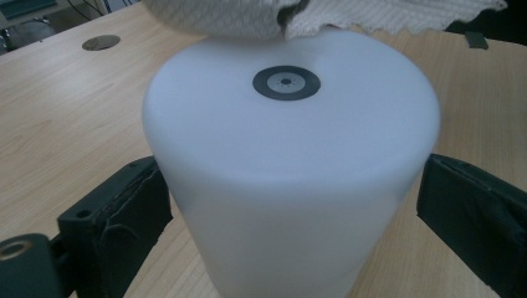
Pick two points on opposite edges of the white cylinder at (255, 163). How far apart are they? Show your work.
True size: about 5.7 cm
Edges: (159, 163), (423, 163)
Size in pixels = 423 - 159 = 264 px
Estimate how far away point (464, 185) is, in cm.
6.5
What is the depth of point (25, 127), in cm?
25.0
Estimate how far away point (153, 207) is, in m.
0.080
